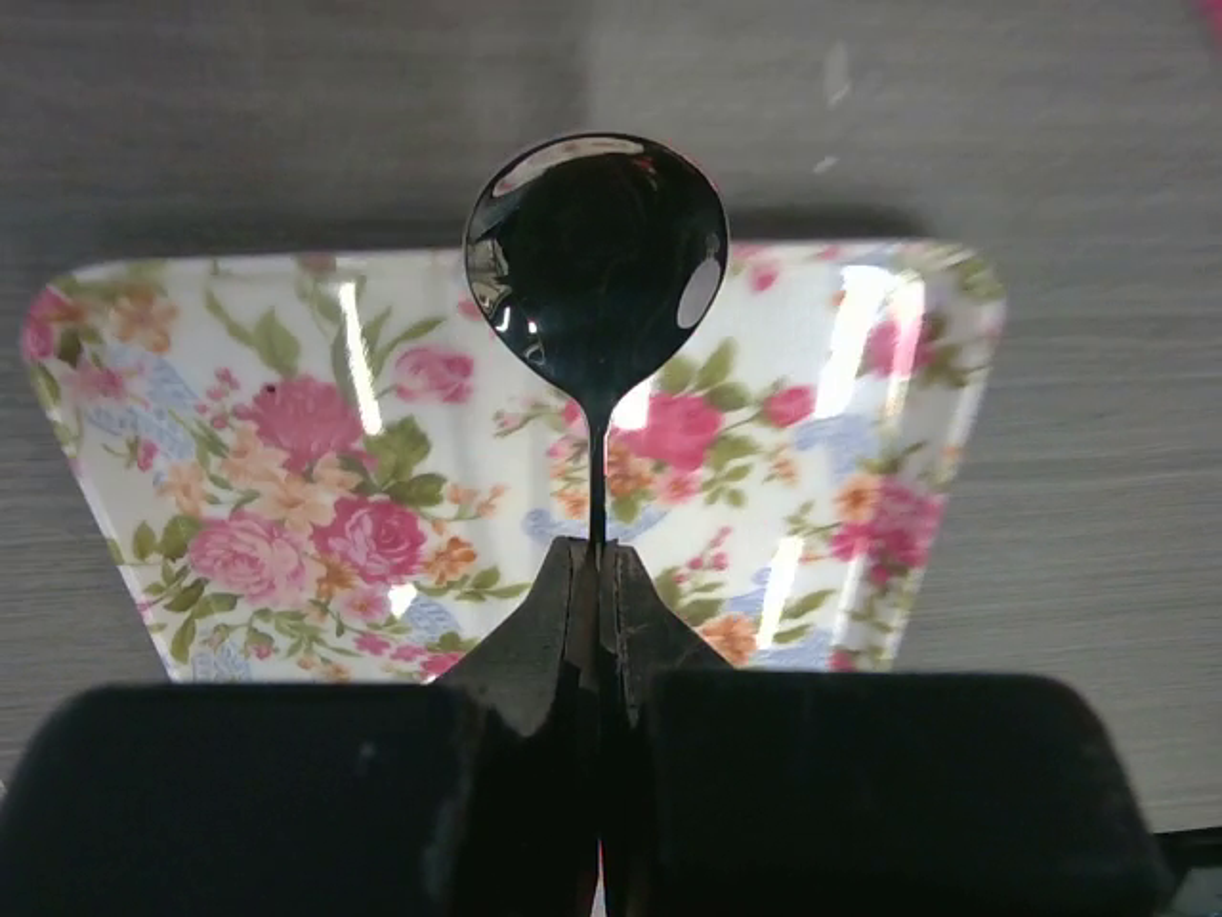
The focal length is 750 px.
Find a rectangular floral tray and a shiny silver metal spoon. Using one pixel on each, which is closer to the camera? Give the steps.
Rectangular floral tray: pixel (289, 440), depth ≈ 18.3 cm
Shiny silver metal spoon: pixel (596, 251), depth ≈ 11.2 cm
Compare the depths: 11.2 < 18.3
Closer to the camera: shiny silver metal spoon
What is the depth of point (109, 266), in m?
0.143
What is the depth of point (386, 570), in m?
0.210
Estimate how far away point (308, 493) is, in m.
0.193
